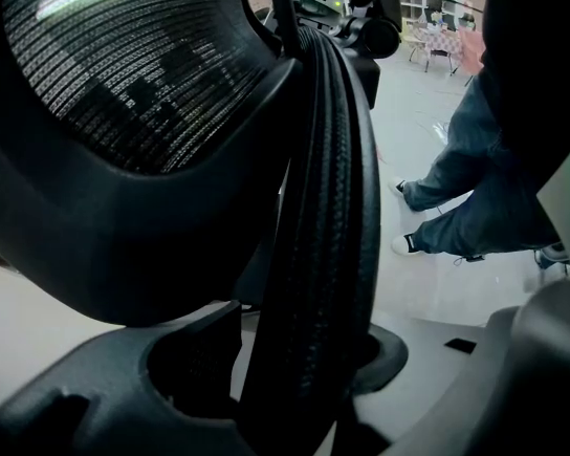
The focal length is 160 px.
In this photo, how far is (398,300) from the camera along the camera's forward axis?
30.57 inches

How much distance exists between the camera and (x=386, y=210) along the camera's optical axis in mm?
998

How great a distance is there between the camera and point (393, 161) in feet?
3.59

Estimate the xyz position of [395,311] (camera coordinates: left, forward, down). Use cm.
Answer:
(-63.1, 75.1, 47.9)

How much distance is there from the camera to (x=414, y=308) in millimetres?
739

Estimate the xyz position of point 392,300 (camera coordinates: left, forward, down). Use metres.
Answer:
(-0.622, 0.785, 0.420)

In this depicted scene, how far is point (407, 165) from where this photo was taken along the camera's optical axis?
1.05 metres

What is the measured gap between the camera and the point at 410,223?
36.52 inches

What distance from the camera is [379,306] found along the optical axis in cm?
78.9

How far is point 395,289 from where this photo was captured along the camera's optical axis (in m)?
0.81

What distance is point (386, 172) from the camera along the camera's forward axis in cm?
108.6
